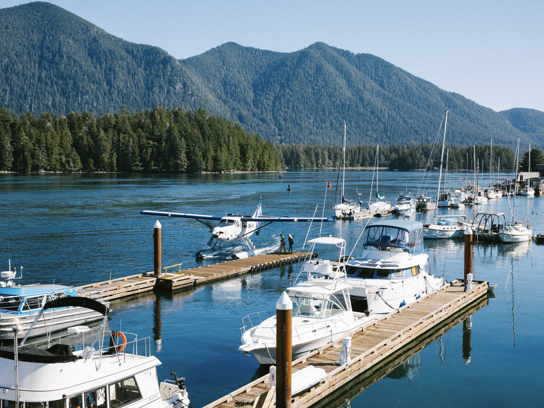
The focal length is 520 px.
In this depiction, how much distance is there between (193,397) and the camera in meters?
16.8

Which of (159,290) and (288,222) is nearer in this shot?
(159,290)

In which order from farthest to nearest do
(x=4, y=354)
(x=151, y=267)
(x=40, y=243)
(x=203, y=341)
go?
(x=40, y=243) → (x=151, y=267) → (x=203, y=341) → (x=4, y=354)

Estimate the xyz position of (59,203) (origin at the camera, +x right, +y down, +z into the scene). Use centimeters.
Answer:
(-3194, -7, 7858)

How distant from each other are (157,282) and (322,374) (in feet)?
56.4

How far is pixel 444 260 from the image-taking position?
41.6 metres

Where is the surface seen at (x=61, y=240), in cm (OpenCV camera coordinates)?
(-1945, 336, 4830)

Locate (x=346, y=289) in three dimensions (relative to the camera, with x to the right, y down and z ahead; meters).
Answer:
(3.12, 3.56, 21.39)

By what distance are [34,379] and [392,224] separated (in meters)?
20.4

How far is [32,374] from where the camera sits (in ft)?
36.9

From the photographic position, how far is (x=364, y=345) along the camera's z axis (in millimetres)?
19690

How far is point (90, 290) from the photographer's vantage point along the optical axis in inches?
1068

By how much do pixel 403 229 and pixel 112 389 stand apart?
18.9 meters

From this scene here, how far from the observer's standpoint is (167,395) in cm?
1415

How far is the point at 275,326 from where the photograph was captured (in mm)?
19405

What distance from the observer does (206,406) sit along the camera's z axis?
14286 mm

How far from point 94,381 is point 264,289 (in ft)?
66.7

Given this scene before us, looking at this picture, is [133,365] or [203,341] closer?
[133,365]

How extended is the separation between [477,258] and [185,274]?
1008 inches

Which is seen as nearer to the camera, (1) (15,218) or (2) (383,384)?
(2) (383,384)

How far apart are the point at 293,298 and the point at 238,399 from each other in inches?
237

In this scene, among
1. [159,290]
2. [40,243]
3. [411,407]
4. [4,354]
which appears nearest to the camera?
[4,354]

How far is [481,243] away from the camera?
170 feet
